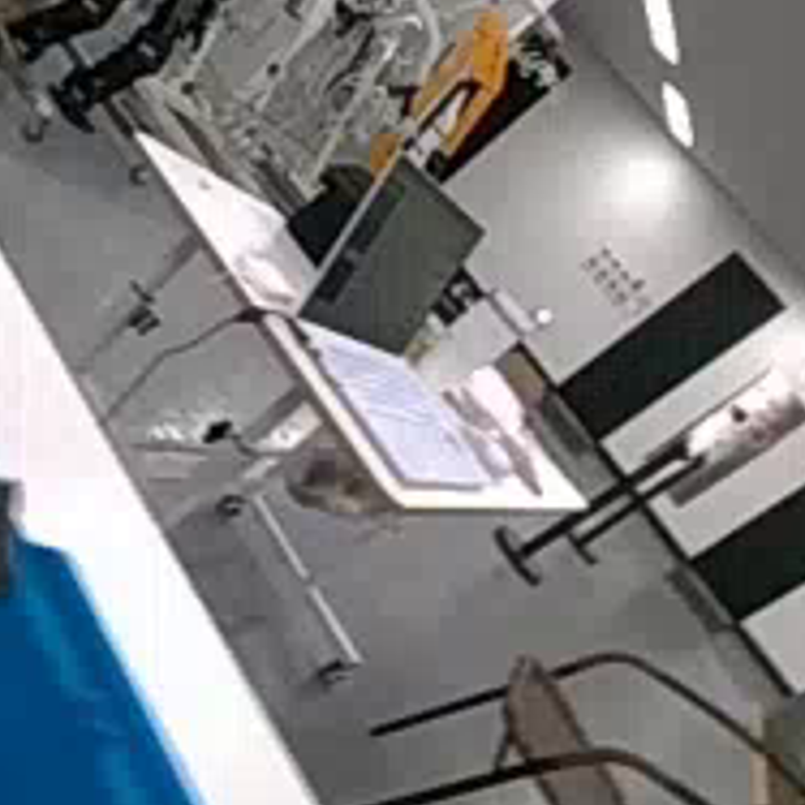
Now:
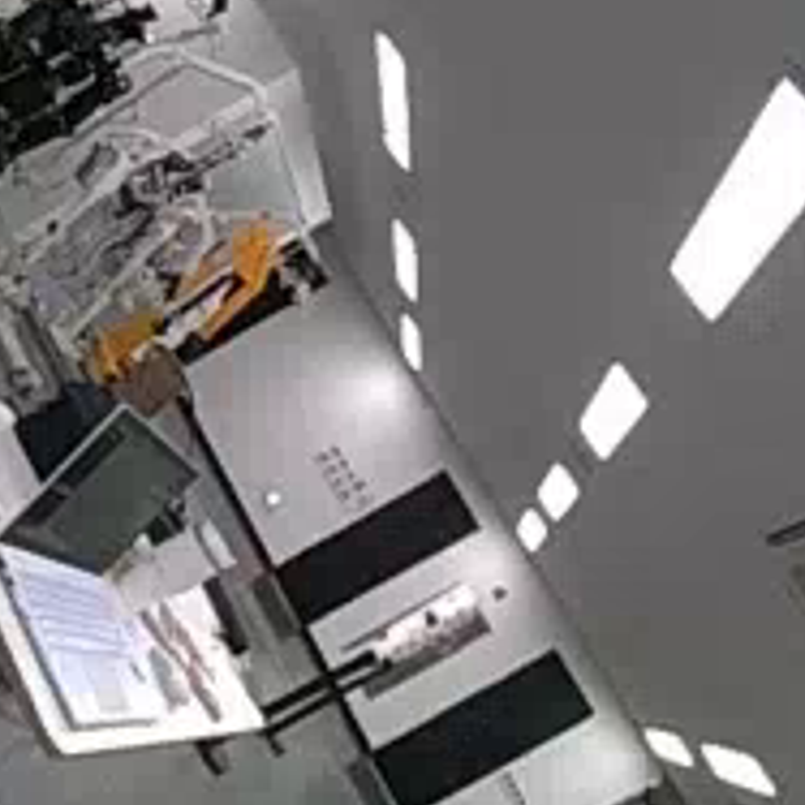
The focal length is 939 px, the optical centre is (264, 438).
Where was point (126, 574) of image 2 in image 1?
[423, 356]
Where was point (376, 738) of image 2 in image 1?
[692, 545]
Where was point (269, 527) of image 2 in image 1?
[543, 345]
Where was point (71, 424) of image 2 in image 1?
[340, 208]
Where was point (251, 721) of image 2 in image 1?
[572, 502]
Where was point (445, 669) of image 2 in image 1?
[763, 464]
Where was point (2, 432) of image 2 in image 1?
[275, 232]
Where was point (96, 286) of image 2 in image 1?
[327, 124]
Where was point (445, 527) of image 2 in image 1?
[744, 313]
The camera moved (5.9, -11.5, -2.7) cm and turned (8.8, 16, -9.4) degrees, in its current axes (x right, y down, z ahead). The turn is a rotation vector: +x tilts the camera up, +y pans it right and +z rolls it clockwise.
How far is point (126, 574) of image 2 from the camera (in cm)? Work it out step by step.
In image 1: (423, 356)
Lens distortion: small
With the camera's turn undone = (423, 356) rotated by (-8.8, -16, 9.4) degrees = (159, 506)
Disparity in y = 506 − 574 = -68 px
Pixels from centre = 506 − 438 = 68 px
Depth = (focal length × move down − pixels from centre × move ahead) ÷ disparity = (939 × (-11.5) − 68 × (-2.7)) ÷ (-68) = (-10798.5 − (-183.6)) ÷ (-68) = -10614.9 ÷ (-68) = 156.1 cm
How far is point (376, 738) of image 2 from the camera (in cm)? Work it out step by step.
In image 1: (692, 545)
Lens distortion: small
With the camera's turn undone = (692, 545) rotated by (-8.8, -16, 9.4) degrees = (381, 726)
Disparity in y = 726 − 738 = -12 px
Pixels from centre = 726 − 438 = 288 px
Depth = (focal length × move down − pixels from centre × move ahead) ÷ disparity = (939 × (-11.5) − 288 × (-2.7)) ÷ (-12) = (-10798.5 − (-777.6)) ÷ (-12) = -10020.9 ÷ (-12) = 835.1 cm
